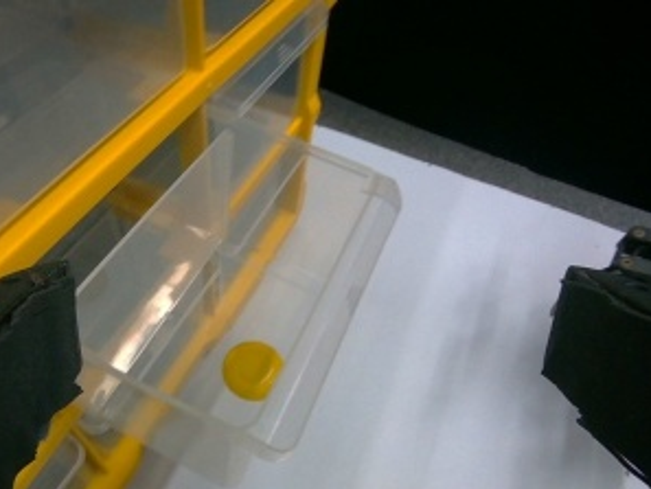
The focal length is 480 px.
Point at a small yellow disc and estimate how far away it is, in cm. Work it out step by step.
Position in the image: (253, 365)
Endpoints: (253, 343), (253, 400)
Size in the image = 400 - 343 = 57 px
Physical size ≈ 2.5 cm
Depth = focal length × physical size / size in the image = 480 × 2.5 / 57 = 21.1 cm
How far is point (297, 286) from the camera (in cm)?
24.3
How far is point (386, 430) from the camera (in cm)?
32.8
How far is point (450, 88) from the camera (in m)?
1.371
